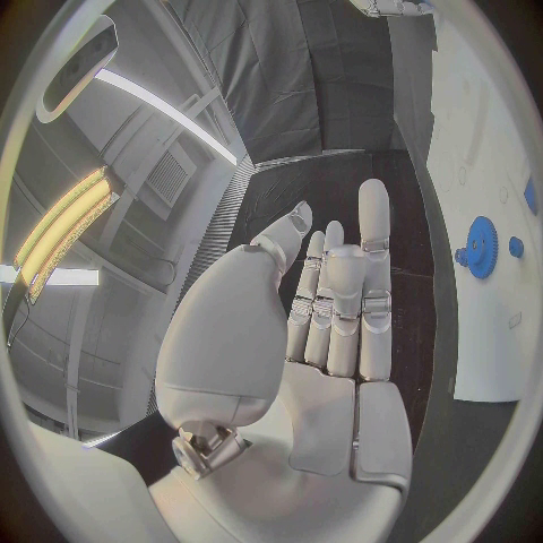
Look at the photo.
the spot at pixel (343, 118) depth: 83.2 cm
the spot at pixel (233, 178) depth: 153.2 cm
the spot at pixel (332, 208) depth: 86.8 cm
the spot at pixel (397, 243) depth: 65.9 cm
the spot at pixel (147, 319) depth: 126.4 cm
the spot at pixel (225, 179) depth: 163.8 cm
